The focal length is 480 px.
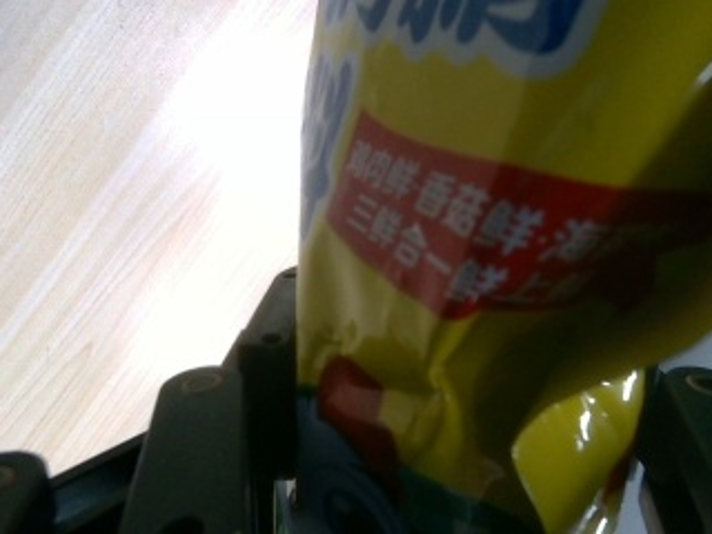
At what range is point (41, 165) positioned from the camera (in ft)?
0.642

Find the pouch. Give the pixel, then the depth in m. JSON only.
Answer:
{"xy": [499, 223], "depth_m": 0.050}

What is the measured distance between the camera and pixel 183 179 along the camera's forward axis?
0.272 m

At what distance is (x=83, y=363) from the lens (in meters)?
0.303

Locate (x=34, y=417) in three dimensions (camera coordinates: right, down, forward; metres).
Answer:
(-0.192, 0.090, 0.296)

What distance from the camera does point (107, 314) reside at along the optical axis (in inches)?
11.48

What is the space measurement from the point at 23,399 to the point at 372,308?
0.295m

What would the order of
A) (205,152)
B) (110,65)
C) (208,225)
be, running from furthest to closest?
(208,225), (205,152), (110,65)

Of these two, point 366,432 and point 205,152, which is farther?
point 205,152

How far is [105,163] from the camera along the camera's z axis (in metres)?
0.221

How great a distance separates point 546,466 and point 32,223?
224mm

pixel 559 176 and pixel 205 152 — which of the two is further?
pixel 205 152

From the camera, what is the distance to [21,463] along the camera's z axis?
5.9 centimetres

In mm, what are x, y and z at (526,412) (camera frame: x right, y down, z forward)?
(22, 19, 61)

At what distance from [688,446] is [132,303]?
1.000ft

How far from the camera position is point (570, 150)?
4.6cm

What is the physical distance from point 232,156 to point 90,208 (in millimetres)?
91

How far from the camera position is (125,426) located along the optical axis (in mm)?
405
